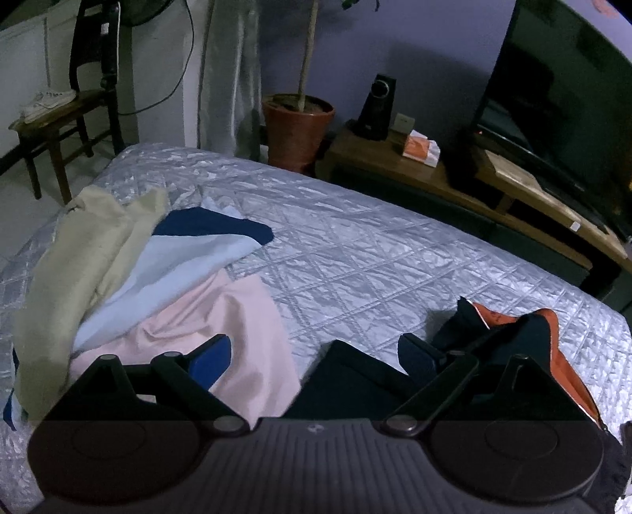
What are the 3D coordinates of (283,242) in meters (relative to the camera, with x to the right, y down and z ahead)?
(-0.041, -0.036, 0.387)

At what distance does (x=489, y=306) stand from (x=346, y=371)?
0.249 m

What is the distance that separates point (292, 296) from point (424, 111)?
1.126 m

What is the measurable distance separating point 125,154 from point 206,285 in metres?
0.454

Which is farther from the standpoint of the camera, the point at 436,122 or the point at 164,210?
the point at 436,122

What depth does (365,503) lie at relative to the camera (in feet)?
0.118

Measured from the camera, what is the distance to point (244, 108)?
94.1 cm

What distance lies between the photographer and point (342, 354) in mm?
288

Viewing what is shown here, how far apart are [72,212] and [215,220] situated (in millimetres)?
181

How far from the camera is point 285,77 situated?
110.5 centimetres

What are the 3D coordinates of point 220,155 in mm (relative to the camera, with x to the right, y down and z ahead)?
(-181, -217, 515)

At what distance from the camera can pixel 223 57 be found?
30.59 inches

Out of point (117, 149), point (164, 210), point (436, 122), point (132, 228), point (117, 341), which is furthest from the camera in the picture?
point (436, 122)

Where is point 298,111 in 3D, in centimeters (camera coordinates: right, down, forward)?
(-5.0, -48.4, 81.3)

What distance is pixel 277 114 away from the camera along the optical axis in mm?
818

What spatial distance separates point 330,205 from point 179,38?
2.756 feet

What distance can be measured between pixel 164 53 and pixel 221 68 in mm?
221

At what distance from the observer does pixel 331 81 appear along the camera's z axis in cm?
107.4

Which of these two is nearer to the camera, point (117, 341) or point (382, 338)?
point (117, 341)

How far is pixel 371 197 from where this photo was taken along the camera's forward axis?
19.37 inches

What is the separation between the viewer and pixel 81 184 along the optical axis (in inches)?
40.45

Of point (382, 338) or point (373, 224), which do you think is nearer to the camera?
point (382, 338)

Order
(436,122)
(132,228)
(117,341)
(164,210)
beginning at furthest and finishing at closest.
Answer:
(436,122)
(164,210)
(132,228)
(117,341)
